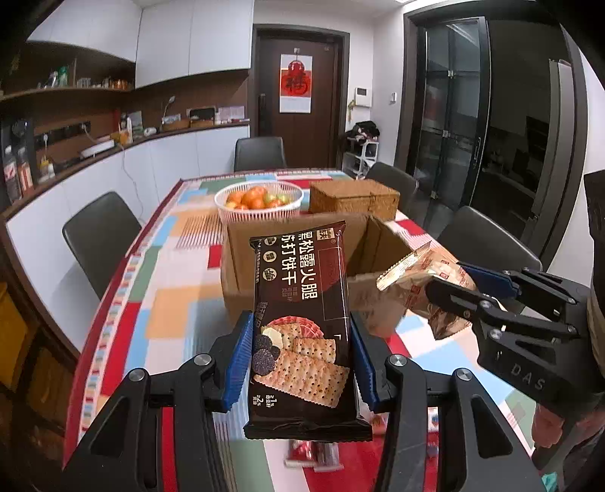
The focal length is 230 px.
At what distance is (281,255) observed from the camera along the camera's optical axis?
132 millimetres

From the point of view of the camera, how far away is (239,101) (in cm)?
175.5

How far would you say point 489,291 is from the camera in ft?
0.422

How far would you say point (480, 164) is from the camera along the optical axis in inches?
41.68

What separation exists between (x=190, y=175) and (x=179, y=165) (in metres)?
0.139

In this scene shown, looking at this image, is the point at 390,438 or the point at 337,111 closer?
the point at 390,438

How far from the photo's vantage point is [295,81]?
6.194ft

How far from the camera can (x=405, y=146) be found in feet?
5.607

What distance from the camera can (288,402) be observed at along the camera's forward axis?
0.091 m

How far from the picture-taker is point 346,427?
0.265 feet

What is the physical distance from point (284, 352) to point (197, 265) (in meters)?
0.438

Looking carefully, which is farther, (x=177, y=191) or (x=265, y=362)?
(x=177, y=191)

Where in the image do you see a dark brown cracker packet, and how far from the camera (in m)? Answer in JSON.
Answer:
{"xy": [303, 303], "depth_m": 0.115}

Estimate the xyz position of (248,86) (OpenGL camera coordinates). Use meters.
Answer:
(-0.478, 1.582, -1.684)

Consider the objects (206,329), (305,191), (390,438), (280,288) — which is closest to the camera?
(390,438)

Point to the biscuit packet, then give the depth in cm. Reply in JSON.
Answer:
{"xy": [420, 280], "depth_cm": 14.3}

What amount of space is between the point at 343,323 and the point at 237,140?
1796 millimetres

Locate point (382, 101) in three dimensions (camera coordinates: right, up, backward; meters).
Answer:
(0.806, 1.526, -1.795)

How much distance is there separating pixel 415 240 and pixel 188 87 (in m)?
2.226

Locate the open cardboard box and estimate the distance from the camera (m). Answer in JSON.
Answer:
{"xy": [374, 242], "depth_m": 0.362}
